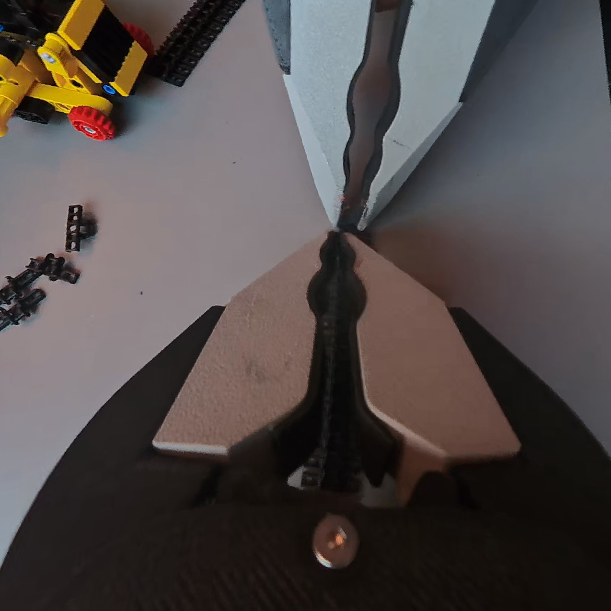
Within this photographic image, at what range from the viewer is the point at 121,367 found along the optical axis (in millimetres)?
163

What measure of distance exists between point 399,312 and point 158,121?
0.526 feet

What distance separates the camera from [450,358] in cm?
8.0

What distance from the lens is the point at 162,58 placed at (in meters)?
0.189

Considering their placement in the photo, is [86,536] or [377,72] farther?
[377,72]

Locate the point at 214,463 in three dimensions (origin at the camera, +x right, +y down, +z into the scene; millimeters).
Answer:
(-14, 25, 67)

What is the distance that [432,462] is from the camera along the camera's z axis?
0.065m

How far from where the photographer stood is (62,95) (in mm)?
176

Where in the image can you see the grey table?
(203, 184)

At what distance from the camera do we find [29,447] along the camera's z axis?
0.158m

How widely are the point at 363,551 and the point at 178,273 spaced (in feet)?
0.460

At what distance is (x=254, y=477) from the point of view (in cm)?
6.7

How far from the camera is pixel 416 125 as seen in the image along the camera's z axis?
0.128m

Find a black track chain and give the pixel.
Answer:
(330, 374)

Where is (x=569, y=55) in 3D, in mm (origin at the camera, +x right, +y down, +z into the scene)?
(144, -136, 185)

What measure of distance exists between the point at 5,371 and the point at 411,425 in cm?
16.4

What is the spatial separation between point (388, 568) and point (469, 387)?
36 mm
